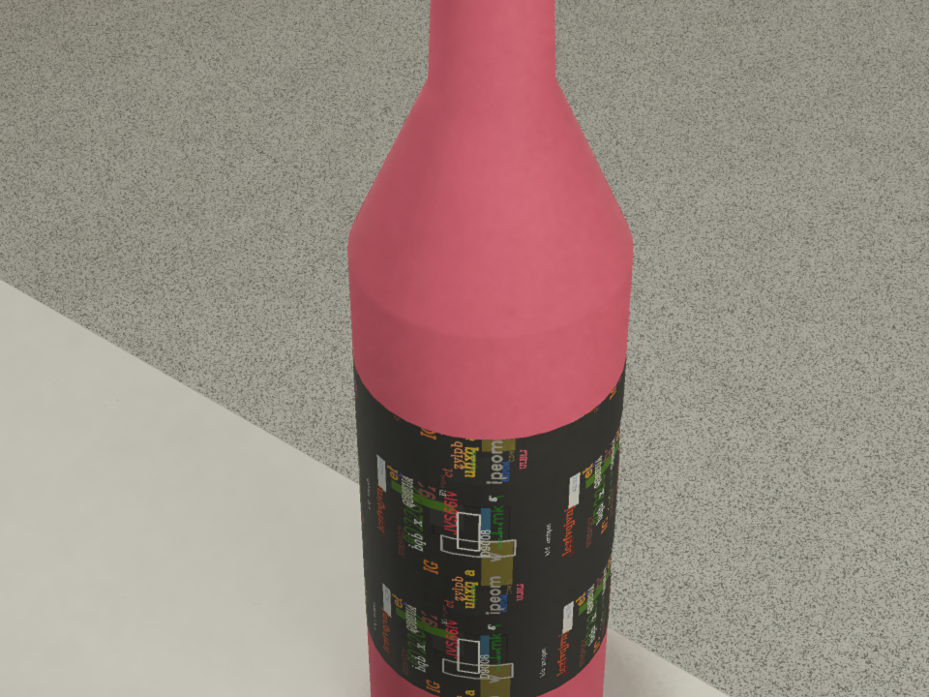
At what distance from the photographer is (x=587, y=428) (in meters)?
0.535

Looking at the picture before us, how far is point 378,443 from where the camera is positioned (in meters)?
0.545

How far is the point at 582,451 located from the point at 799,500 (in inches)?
47.27

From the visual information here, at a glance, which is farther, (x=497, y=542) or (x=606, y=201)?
(x=497, y=542)

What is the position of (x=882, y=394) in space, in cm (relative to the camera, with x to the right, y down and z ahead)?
(38.0, 4.2, 180.9)

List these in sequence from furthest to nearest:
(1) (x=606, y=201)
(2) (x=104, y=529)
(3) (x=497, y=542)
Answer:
(2) (x=104, y=529)
(3) (x=497, y=542)
(1) (x=606, y=201)

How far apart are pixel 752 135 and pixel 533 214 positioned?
1.660 meters

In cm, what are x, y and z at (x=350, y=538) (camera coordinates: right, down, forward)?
(-4.0, 6.7, 70.2)

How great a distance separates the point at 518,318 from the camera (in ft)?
1.636

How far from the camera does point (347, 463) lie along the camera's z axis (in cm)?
174.3

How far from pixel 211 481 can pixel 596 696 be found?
0.574ft

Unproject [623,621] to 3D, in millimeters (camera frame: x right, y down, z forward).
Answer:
(129, 221, 1606)

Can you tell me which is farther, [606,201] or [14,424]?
[14,424]

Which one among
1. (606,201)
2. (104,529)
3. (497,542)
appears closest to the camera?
(606,201)

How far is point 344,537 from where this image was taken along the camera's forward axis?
70.2cm

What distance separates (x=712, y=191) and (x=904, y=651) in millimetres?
617

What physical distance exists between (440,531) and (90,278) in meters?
1.437

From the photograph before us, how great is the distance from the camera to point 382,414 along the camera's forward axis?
1.758ft

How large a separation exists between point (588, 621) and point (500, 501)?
0.073m

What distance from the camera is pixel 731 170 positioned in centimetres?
206.7

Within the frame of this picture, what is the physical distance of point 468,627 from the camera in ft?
1.881

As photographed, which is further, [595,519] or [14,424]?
[14,424]

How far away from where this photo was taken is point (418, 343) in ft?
1.665
